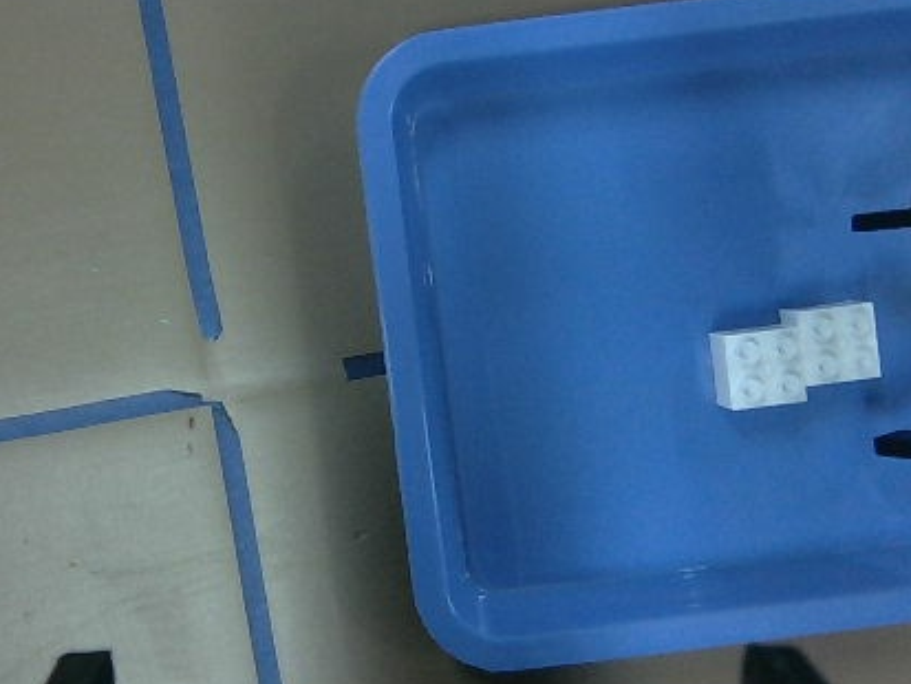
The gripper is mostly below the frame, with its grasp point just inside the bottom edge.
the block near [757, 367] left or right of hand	Right.
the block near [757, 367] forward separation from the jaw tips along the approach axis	271 mm.
